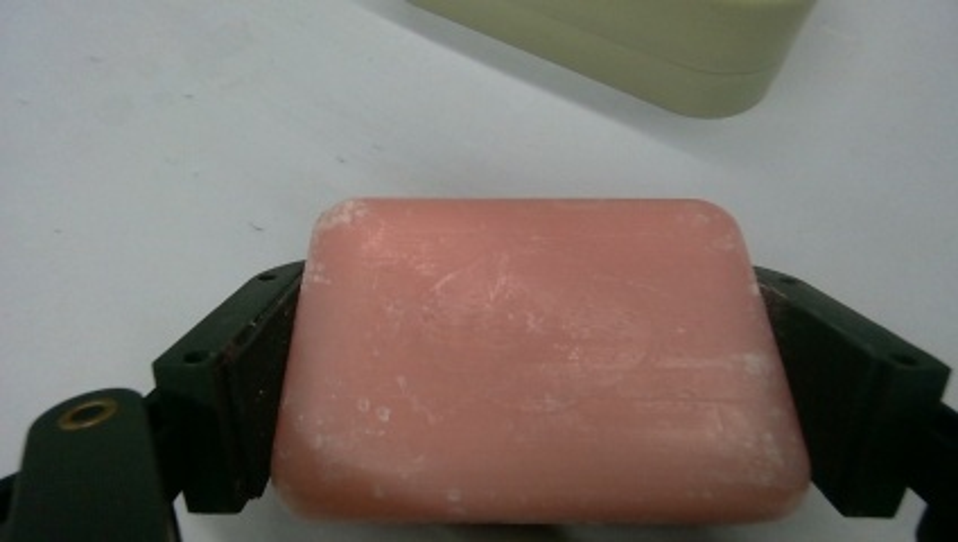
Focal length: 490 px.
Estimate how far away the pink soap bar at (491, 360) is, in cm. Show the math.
Physical size ≈ 7.2 cm
Edge pixels: (290, 359), (781, 363)
Size in the image = √((781 − 290)² + (363 − 359)²) = 491 px
Distance from the camera = focal length × physical size ÷ size in the image = 490 × 7.2 ÷ 491 = 7.2 cm
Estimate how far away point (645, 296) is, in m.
0.074
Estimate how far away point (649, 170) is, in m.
0.124
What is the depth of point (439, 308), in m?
0.074
